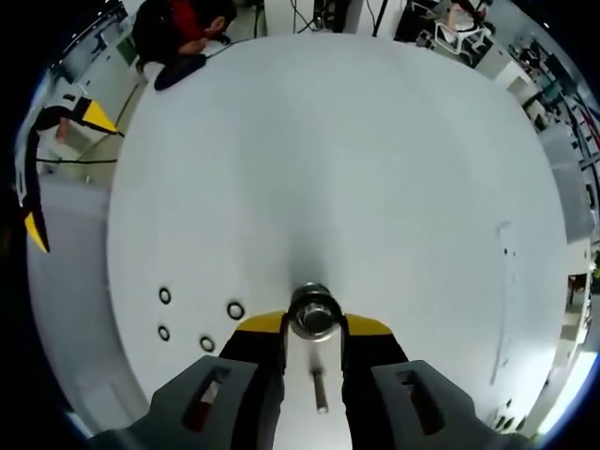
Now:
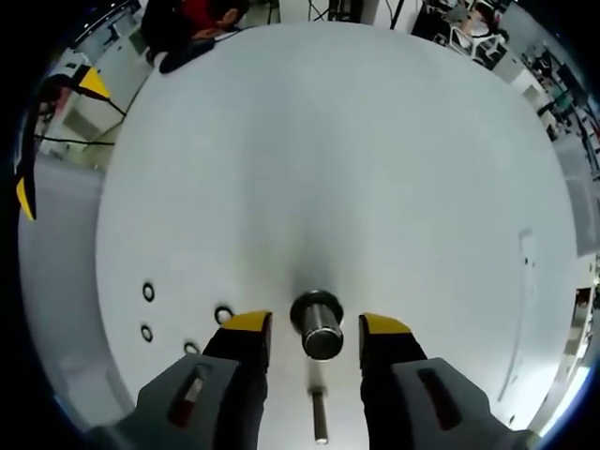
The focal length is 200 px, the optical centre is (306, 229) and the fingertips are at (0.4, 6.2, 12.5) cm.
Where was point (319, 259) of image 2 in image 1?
[312, 258]
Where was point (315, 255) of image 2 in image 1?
[308, 255]
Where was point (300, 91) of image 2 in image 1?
[287, 106]
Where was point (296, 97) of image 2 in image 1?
[283, 112]
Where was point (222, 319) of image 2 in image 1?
[234, 312]
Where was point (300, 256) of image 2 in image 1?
[296, 257]
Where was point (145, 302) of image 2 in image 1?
[162, 304]
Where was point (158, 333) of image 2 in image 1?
[175, 332]
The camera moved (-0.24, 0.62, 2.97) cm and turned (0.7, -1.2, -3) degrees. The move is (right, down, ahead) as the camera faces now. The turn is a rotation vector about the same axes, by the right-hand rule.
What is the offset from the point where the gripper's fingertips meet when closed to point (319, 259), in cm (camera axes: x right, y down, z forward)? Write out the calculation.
In image 1: (312, 258)
Lens distortion: small
Without the rotation = (312, 258) rotated by (-0.7, 1.2, 3) degrees = (315, 261)
Shift in x = 315 - 319 = -4 px, too small to triangulate
Depth by eye ≈ 14.7 cm
Right of the camera = (x - centre x) · depth / focal length = (319 - 306) · 14.7 / 200 = 1.0 cm
Down from the camera = (y - centre y) · depth / focal length = (259 - 229) · 14.7 / 200 = 2.2 cm
From the fingertips = (right, down, depth) - fingertips = (1.0, 2.2, 14.7) - (0.4, 6.2, 12.5) = (0.6, -4.0, 2.2) cm
Between the fingers? no
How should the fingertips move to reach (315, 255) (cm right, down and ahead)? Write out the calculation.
In image 1: (308, 255)
Lens distortion: small
Without the rotation = (308, 255) rotated by (-0.7, 1.2, 3) degrees = (311, 258)
Shift in x = 311 - 315 = -4 px, too small to triangulate
Depth by eye ≈ 14.7 cm
Right of the camera = (x - centre x) · depth / focal length = (315 - 306) · 14.7 / 200 = 0.7 cm
Down from the camera = (y - centre y) · depth / focal length = (255 - 229) · 14.7 / 200 = 1.9 cm
From the fingertips = (right, down, depth) - fingertips = (0.7, 1.9, 14.7) - (0.4, 6.2, 12.5) = (0.3, -4.3, 2.2) cm
Between the fingers? no
